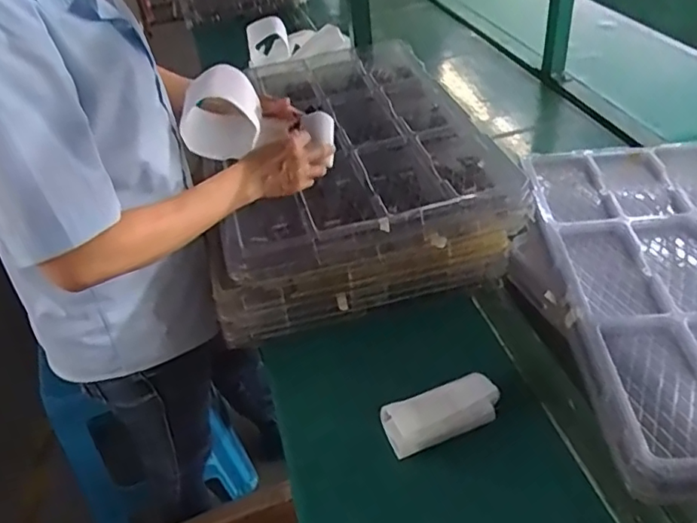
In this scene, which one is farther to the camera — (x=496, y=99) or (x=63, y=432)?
(x=496, y=99)

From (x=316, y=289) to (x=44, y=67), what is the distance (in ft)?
1.286

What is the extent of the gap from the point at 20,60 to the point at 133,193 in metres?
0.227

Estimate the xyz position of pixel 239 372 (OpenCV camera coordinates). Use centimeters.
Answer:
(-21.2, 21.7, 112.9)

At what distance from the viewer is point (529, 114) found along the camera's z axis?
141.8 cm

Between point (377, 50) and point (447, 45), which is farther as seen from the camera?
point (447, 45)

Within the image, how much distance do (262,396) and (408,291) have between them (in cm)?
58.7

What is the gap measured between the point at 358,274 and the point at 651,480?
15.51 inches

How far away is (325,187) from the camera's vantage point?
0.833 m

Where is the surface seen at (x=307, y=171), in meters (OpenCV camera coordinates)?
(-0.054, -0.116, 0.749)

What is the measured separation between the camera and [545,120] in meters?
1.318

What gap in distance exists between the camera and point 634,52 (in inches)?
58.35

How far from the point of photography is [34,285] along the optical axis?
2.332 feet

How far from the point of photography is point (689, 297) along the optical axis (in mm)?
688

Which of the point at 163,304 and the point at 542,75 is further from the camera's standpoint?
the point at 542,75

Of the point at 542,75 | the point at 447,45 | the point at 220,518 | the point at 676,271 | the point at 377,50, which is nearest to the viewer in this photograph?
the point at 676,271

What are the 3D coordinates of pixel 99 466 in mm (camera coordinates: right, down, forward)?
(-551, 452, 1280)

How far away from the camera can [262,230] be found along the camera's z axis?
2.529 ft

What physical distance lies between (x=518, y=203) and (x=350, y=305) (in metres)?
0.260

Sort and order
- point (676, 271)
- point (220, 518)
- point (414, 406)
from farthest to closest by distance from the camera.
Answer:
point (220, 518) > point (676, 271) > point (414, 406)

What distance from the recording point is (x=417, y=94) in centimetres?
104.7

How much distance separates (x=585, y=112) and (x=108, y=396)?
1.059 metres

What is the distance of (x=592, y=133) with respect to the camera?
1.162 m
